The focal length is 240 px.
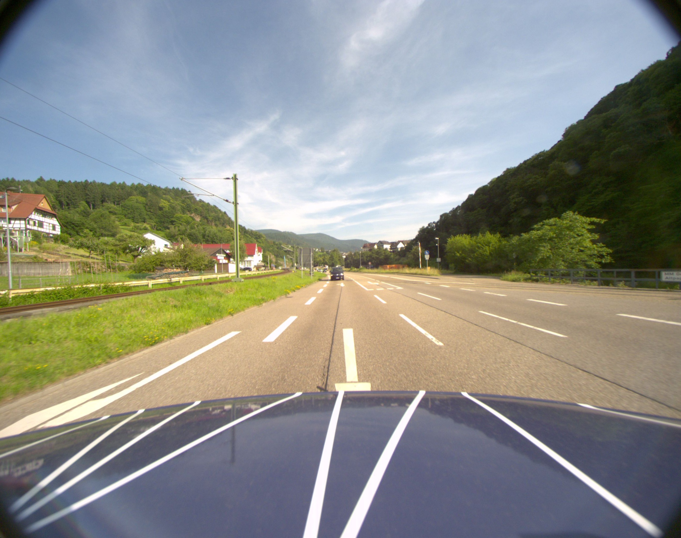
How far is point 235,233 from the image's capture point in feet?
52.7

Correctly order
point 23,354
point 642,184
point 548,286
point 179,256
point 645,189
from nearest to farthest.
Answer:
point 23,354 < point 548,286 < point 179,256 < point 645,189 < point 642,184

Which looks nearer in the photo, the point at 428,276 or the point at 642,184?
the point at 428,276

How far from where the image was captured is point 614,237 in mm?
66131

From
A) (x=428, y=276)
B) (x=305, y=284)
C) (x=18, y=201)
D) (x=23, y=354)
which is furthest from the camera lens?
(x=18, y=201)

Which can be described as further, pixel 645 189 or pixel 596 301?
pixel 645 189

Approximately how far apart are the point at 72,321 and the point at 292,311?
6.30 meters

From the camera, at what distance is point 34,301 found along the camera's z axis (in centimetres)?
1073

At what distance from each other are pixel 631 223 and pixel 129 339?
106 meters

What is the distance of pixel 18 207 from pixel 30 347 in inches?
3153

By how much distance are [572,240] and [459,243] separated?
1627 cm

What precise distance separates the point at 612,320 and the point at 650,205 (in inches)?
3737

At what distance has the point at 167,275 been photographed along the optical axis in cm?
3027

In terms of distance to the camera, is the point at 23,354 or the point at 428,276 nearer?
the point at 23,354

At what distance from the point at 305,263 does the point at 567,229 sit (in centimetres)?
3042

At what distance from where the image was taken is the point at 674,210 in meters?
58.1

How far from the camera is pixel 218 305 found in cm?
927

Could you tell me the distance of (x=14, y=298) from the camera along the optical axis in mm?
10322

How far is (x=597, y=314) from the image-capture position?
287 inches

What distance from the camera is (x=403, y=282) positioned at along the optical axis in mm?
24650

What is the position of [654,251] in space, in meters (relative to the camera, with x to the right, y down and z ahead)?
(82.17, -5.31, 62.92)

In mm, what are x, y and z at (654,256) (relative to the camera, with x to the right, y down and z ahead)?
(80477, -3963, 61608)

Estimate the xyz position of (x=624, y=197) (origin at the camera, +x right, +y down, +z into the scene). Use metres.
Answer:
(90.84, -23.97, 76.97)
